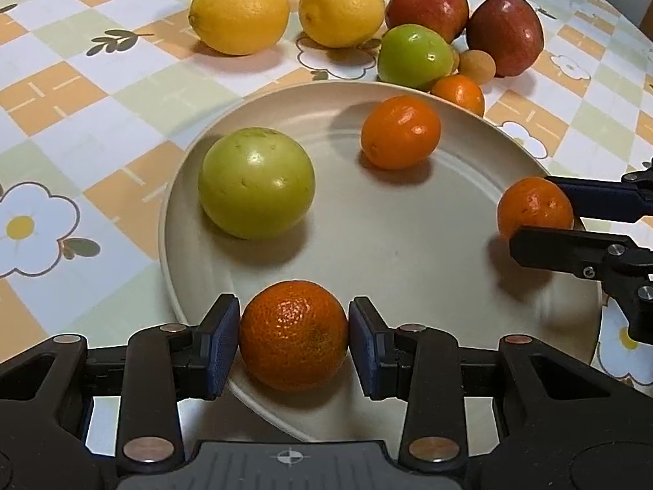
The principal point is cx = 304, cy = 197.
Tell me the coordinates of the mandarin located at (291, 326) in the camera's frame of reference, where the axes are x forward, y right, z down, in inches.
(5.5, 0.0, 1.5)

